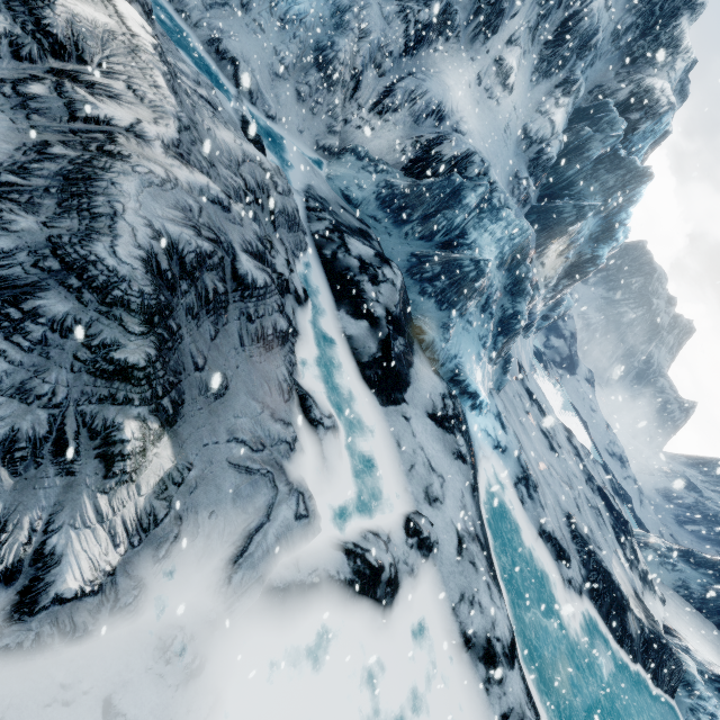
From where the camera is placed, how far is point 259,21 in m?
12.2

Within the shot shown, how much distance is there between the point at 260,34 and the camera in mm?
12344

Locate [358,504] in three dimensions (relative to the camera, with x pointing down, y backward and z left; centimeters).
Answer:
(290, -723, 3)

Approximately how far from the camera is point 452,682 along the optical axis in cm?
684

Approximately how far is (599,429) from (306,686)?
6228 centimetres

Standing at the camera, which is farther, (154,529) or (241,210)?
(241,210)

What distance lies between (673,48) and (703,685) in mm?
43733

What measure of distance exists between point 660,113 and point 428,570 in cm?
3737

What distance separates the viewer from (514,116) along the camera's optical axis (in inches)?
934

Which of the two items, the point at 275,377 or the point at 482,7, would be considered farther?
the point at 482,7

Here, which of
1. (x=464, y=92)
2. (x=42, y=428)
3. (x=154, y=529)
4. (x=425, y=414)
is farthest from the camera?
(x=464, y=92)

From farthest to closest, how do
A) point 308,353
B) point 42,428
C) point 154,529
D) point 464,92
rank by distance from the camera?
point 464,92 → point 308,353 → point 154,529 → point 42,428

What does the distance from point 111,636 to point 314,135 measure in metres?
16.1

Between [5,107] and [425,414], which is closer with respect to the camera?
[5,107]

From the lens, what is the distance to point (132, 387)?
3.75 metres

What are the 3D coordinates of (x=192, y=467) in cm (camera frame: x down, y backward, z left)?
(134, -449, 208)

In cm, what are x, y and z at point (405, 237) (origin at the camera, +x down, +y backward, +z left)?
(-516, -1521, -193)

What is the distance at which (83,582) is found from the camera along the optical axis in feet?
10.8

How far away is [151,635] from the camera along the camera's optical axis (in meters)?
3.70

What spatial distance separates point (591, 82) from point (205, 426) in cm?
3866

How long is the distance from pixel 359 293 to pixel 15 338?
7.85 meters

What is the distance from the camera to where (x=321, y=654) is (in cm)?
521

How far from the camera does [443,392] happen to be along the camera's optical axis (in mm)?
11484
